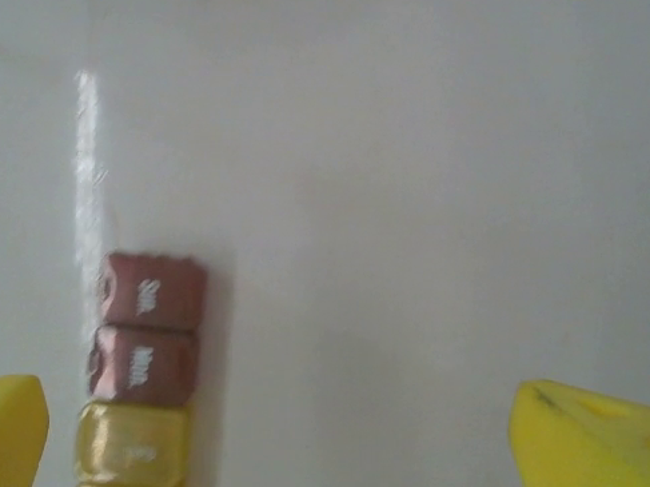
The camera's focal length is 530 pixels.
- i need the depth for the label at column 142, row 358
Options: 40 cm | 20 cm | 5 cm | 10 cm
- 20 cm
- Give an estimate of the overall length of the reddish-brown container at column 156, row 291.
Options: 4 cm | 7 cm
- 4 cm
- Can the hand, opened 7 cm, get around the reddish-brown container at column 156, row 291?
Options: No | Yes
- Yes
- What's the distance from my viewpoint to the reddish-brown container at column 156, row 291?
Options: 9 cm | 20 cm | 6 cm | 13 cm
- 20 cm
